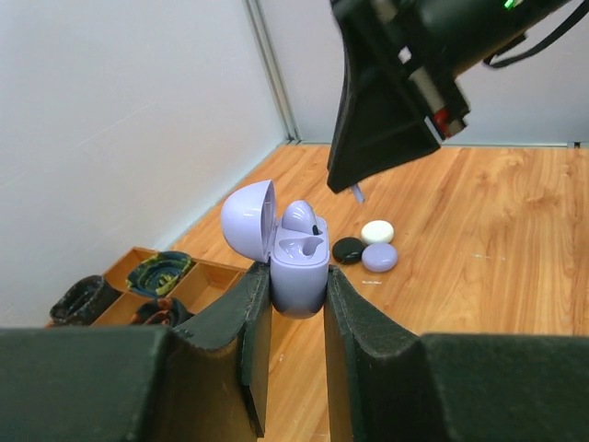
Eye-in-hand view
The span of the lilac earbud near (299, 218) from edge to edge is 1.2 cm.
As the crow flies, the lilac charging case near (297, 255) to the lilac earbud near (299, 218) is 2.1 cm.
